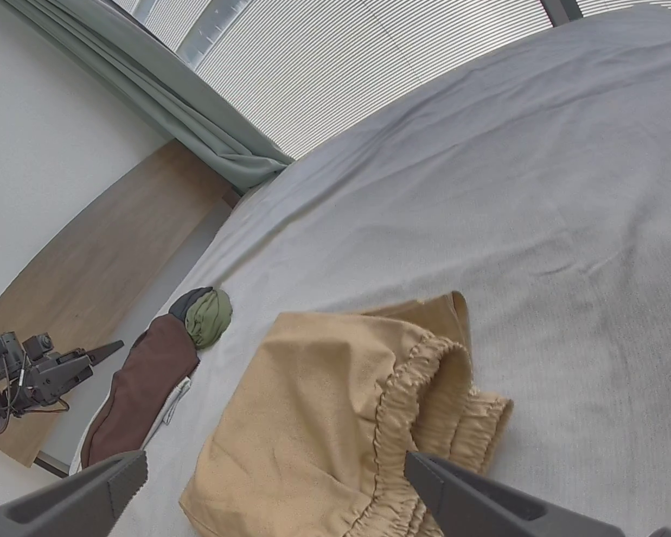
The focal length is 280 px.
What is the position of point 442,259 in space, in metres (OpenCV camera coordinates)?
(0.104, -0.010, 0.275)

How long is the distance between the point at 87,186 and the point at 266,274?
0.976 meters

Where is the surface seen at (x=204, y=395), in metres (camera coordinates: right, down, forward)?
(-0.186, 0.182, 0.350)

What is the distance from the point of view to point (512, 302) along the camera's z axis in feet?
0.645

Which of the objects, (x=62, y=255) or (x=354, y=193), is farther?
(x=62, y=255)

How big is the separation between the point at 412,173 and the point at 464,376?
372mm

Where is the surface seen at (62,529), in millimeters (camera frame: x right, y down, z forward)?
(-55, 54, 25)

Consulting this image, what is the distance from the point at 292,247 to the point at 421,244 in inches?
10.95

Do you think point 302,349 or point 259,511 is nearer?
point 259,511

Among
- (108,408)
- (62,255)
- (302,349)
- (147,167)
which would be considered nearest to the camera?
(302,349)

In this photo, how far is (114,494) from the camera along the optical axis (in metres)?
0.047

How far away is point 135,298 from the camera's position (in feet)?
2.811

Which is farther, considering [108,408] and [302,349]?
[108,408]

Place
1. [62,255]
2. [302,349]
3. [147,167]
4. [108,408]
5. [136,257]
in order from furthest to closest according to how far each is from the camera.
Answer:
1. [147,167]
2. [136,257]
3. [62,255]
4. [108,408]
5. [302,349]

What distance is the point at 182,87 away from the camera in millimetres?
1024

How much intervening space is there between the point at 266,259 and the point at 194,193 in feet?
2.937

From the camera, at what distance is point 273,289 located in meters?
0.451

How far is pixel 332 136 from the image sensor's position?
1157 millimetres

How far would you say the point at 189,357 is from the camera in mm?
443

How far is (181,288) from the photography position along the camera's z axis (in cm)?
86.3

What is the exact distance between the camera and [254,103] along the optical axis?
115.9 cm

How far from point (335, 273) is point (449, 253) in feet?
0.492

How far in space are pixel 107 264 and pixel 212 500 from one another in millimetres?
1007
